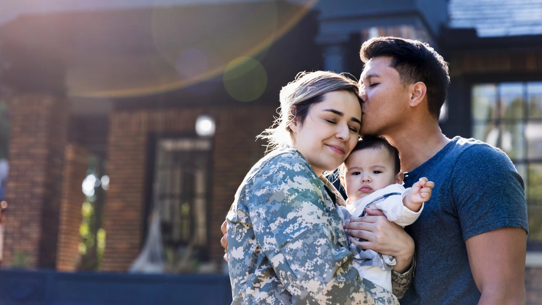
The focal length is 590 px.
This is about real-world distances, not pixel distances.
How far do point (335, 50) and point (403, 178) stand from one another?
11.5 feet

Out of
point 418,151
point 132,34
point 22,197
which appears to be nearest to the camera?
point 418,151

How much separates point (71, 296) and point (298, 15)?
172 inches

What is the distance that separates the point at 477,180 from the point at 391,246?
0.40m

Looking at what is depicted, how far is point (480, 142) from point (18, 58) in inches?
271

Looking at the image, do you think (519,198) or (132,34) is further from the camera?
(132,34)

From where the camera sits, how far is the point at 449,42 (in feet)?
22.3

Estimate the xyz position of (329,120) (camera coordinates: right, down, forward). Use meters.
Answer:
(0.23, -0.13, 2.29)

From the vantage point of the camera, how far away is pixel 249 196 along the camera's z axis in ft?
6.76

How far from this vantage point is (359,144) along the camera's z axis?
262 cm

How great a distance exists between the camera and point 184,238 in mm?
9312

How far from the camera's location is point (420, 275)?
2.29 m

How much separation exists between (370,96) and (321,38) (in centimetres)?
345

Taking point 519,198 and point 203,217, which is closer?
point 519,198

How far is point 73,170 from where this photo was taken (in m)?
11.0

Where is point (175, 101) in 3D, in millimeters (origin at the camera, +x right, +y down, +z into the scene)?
(-1502, -804, 9273)

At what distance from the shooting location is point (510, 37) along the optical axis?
21.5ft

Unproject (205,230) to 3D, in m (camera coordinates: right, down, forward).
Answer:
(-1.03, 1.23, 9.19)

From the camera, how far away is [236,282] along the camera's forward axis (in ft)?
6.91

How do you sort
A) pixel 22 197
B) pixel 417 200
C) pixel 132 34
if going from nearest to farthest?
pixel 417 200
pixel 132 34
pixel 22 197

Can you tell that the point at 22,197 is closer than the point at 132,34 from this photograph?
No

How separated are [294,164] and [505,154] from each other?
87 centimetres

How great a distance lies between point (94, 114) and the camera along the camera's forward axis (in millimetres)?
10430
